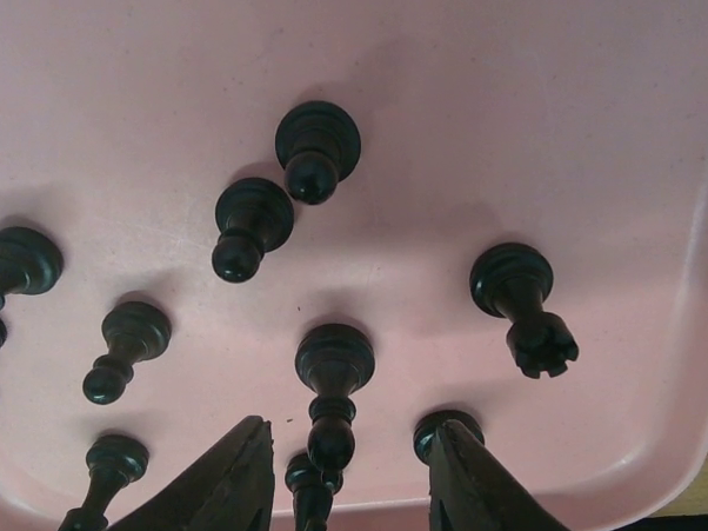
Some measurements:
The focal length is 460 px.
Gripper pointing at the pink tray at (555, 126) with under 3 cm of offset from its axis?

no

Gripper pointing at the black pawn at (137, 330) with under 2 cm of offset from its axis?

no

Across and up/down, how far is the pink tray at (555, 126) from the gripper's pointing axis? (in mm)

The gripper should go 37 mm right and 61 mm up.

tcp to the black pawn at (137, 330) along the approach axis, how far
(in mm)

19 mm more.

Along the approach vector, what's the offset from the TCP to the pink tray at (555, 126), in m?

The pink tray at (555, 126): 0.020 m.

